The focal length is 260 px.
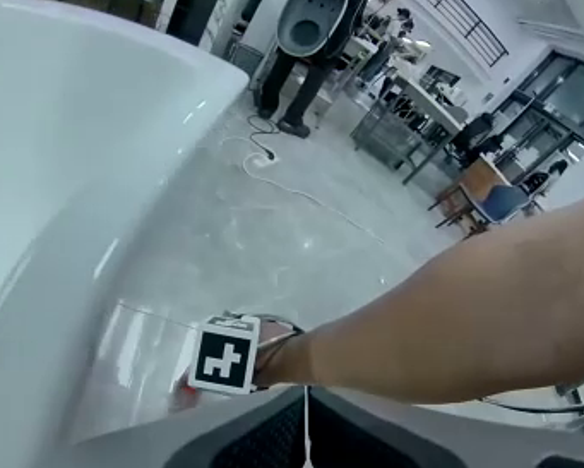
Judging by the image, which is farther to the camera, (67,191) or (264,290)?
(264,290)

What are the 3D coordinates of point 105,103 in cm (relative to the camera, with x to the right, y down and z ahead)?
(-11.9, -8.6, 14.0)

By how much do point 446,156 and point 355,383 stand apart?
4991 millimetres

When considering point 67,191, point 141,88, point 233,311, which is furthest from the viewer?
point 233,311

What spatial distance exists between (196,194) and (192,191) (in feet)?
0.071

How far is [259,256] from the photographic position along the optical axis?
35.83 inches

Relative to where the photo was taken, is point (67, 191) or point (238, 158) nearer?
point (67, 191)

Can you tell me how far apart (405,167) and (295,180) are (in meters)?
1.948

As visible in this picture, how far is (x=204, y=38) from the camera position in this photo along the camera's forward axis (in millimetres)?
1573

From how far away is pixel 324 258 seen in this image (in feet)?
3.562

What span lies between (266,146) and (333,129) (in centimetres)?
119.5

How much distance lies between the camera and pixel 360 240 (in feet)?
4.380

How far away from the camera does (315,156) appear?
5.693 ft

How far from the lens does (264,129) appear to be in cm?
161.2

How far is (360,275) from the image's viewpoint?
1142 millimetres

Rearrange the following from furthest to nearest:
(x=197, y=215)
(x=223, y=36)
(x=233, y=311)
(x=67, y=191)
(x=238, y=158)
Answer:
(x=223, y=36) > (x=238, y=158) > (x=197, y=215) > (x=233, y=311) > (x=67, y=191)

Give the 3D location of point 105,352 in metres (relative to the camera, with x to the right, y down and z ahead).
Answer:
(-0.426, 0.257, 0.478)

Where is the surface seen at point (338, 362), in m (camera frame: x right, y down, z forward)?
(0.037, 0.102, 0.188)

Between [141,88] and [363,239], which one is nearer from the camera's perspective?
[141,88]

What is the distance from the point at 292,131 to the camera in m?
1.768

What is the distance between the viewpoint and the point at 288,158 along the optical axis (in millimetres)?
1507

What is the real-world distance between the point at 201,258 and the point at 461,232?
9.717ft
